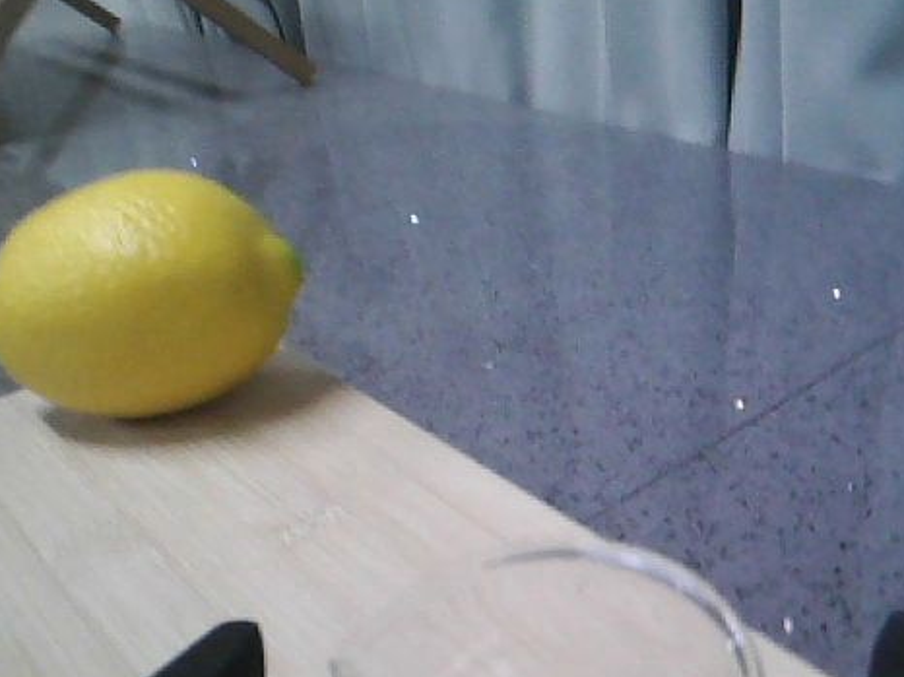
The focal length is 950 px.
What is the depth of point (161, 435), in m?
0.262
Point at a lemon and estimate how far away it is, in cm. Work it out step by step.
Pixel: (138, 291)
Endpoints: (39, 395), (238, 196)
Size in the image = √((238 − 39)² + (395 − 196)²) = 281 px
Actual size ≈ 7.6 cm
Distance from the camera = focal length × actual size / size in the image = 950 × 7.6 / 281 = 25.7 cm
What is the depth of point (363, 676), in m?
0.187
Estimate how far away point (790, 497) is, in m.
0.262
